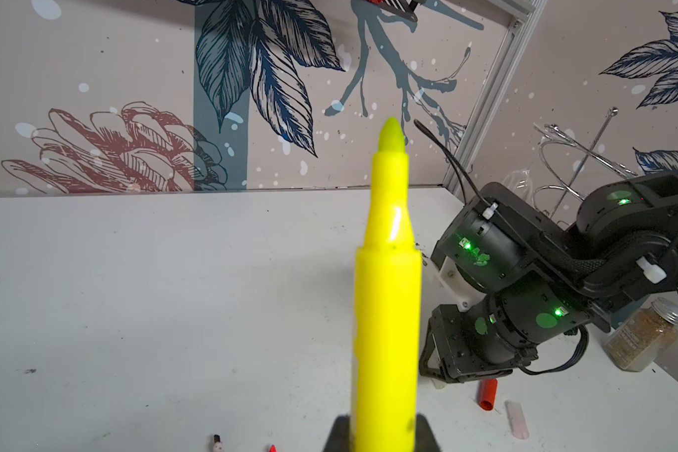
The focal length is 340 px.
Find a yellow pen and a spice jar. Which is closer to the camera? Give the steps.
Yellow pen: at (388, 256), depth ≈ 6.5 cm
Spice jar: at (647, 333), depth ≈ 50.8 cm
Comparison: 6.5 < 50.8
Closer: yellow pen
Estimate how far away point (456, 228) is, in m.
0.267
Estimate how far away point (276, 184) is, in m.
0.665
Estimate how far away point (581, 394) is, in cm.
46.5
